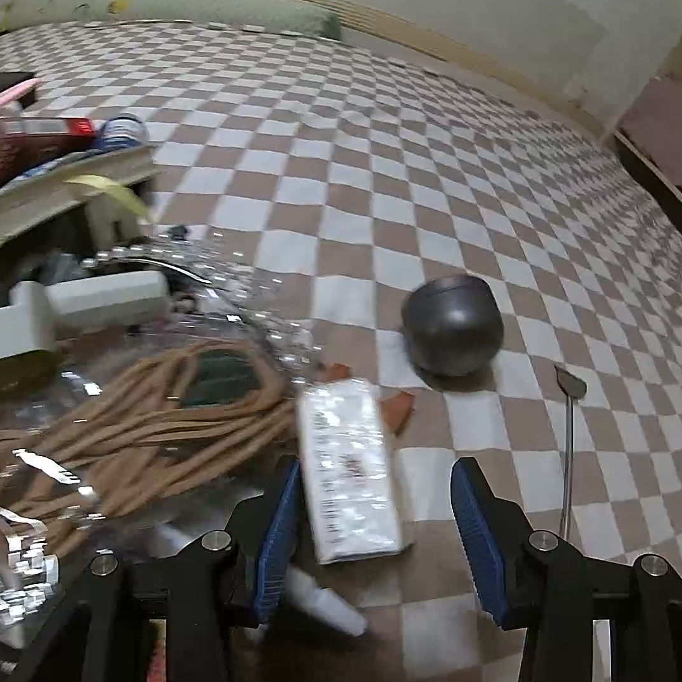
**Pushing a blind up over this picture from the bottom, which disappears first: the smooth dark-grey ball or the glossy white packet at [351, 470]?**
the glossy white packet

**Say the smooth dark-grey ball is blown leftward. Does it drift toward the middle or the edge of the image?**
the middle

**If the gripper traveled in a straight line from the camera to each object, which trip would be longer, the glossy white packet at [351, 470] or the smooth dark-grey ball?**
the smooth dark-grey ball

